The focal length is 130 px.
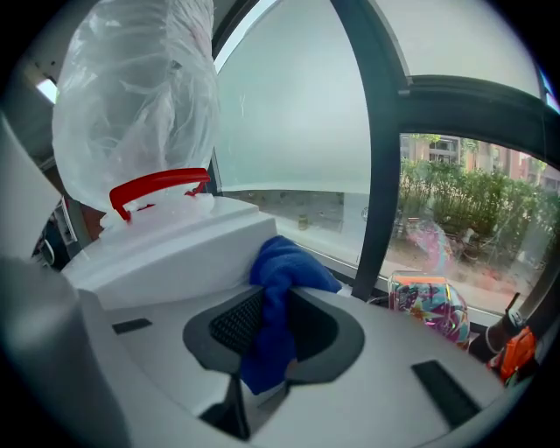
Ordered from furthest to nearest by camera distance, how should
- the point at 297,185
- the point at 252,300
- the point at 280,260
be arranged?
the point at 297,185, the point at 280,260, the point at 252,300

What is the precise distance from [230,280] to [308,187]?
0.606 metres

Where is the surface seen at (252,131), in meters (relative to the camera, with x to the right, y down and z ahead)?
(-0.189, -0.633, 0.804)

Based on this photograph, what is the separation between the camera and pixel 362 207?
83.0 cm

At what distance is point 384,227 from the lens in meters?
0.334

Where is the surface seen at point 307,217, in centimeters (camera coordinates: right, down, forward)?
(23.2, -4.4, 108.6)

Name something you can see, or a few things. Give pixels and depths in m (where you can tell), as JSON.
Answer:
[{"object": "white dispenser", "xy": [175, 249]}, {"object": "blue cloth", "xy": [286, 264], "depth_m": 0.110}]

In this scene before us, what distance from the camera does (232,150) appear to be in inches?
42.30

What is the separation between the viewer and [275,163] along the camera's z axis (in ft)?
2.485

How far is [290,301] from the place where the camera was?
0.322 feet

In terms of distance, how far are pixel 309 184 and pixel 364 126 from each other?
13.74 inches

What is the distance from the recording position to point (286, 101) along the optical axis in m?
0.529

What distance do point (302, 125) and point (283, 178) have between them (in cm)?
30.6

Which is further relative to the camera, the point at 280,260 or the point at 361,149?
the point at 361,149

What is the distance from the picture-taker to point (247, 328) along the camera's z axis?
0.275ft

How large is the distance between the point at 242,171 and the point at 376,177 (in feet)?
3.287

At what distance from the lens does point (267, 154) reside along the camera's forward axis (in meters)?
0.777

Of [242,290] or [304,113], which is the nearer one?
[242,290]
